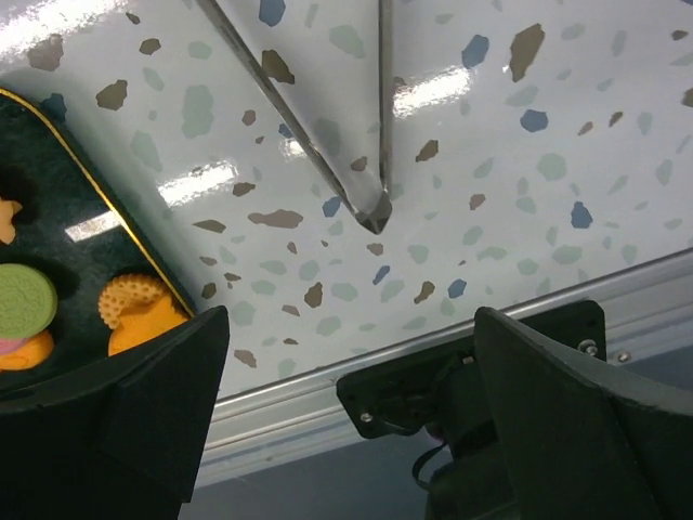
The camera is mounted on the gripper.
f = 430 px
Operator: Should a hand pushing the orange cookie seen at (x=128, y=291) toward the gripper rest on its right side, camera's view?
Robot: No
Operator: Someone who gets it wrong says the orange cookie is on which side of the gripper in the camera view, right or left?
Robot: Right
